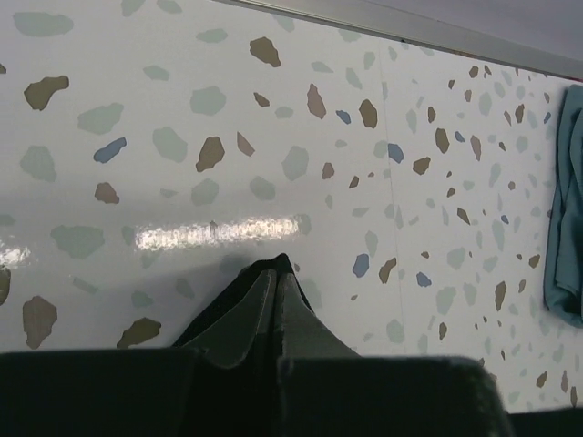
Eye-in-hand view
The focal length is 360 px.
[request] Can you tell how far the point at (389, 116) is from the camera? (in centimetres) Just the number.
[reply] 24.2
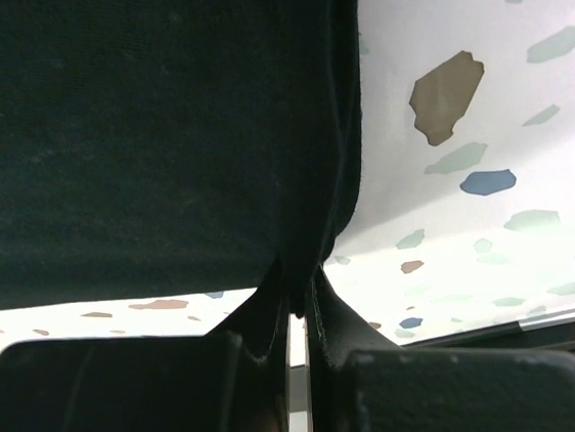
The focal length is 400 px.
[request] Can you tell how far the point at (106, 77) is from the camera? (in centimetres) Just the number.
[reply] 8.8
